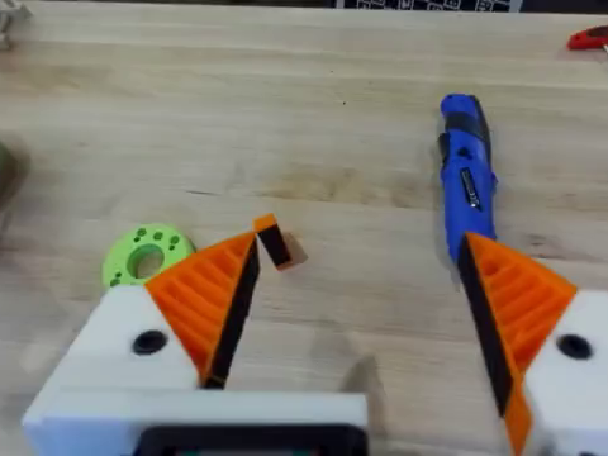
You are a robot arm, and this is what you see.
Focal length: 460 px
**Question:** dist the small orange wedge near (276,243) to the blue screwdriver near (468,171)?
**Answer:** Roughly 8.0 in.

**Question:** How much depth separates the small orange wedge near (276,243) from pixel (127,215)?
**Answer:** Pixel (127,215) sits 3.7 in further back.

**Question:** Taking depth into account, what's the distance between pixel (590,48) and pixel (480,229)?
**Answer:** Just about 13.0 in.

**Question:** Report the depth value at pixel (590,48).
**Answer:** It's about 21.7 in away.

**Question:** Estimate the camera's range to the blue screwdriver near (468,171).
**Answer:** The blue screwdriver near (468,171) sits about 17.7 in away.

